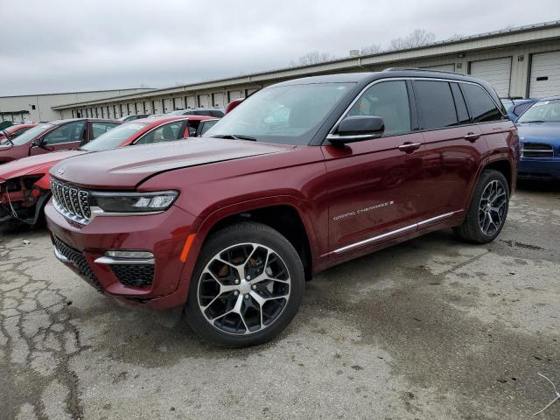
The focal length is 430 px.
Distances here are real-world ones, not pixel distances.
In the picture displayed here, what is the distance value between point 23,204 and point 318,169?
4315 millimetres

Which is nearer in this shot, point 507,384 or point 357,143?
point 507,384

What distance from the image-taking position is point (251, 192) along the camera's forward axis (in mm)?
2715

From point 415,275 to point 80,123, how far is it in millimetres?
7312

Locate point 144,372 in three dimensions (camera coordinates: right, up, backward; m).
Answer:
(-0.83, -0.99, -2.66)

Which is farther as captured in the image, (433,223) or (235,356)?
(433,223)

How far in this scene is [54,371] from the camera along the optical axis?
2.70 meters

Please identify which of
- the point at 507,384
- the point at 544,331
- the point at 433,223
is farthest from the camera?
the point at 433,223

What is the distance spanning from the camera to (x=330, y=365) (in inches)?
105

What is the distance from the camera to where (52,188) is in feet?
10.6

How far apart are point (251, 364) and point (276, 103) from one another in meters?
2.24

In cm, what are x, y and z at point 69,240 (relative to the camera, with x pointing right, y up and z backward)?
(-132, -19, -272)

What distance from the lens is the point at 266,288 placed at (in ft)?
9.48

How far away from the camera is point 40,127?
29.5ft

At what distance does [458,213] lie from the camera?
14.4 feet

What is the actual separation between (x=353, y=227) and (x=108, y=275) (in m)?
1.79

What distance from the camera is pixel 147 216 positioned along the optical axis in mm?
2447

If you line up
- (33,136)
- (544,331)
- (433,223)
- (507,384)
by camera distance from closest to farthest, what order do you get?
(507,384) → (544,331) → (433,223) → (33,136)

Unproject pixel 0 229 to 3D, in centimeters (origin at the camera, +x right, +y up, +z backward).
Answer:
(-409, -29, -636)

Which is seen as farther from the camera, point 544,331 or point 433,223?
point 433,223

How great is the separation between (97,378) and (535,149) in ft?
24.9

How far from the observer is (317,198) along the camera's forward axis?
3037 millimetres

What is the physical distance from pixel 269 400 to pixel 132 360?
38.7 inches
